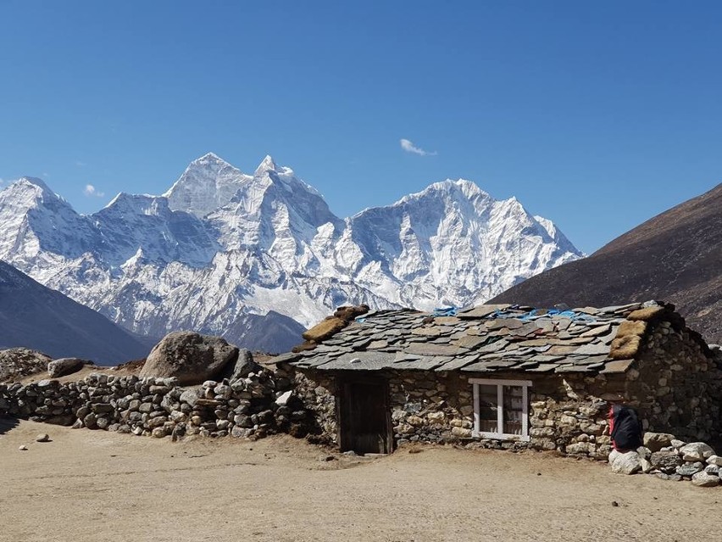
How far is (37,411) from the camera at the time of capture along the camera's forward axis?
2497 centimetres

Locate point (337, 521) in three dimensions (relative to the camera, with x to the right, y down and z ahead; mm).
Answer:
(-368, 3948, 11625)

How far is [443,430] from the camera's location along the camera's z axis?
18734mm

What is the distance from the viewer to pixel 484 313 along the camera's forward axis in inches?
871

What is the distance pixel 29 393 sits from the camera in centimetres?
2528

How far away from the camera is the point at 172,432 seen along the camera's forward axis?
72.2 ft

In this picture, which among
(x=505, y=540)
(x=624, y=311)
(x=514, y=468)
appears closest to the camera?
(x=505, y=540)

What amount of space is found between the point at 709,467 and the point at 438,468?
220 inches

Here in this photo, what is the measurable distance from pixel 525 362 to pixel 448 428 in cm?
270

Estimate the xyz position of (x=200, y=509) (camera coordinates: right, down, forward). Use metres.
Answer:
(-2.79, 4.14, 12.80)

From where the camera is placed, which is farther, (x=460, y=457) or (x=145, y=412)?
(x=145, y=412)

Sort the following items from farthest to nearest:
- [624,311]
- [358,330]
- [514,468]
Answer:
[358,330], [624,311], [514,468]

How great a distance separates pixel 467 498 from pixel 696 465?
4722 mm

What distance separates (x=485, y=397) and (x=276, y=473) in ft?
17.8

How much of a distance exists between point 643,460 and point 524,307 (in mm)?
7817

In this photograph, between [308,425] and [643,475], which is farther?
[308,425]

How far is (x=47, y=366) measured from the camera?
3052cm

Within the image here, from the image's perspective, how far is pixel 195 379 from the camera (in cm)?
2452

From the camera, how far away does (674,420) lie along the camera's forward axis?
18.0 m

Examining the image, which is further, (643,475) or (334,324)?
(334,324)

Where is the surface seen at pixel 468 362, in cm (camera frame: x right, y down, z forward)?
(267, 228, 1836)

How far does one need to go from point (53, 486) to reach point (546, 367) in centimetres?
1112

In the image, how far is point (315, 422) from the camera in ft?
69.0
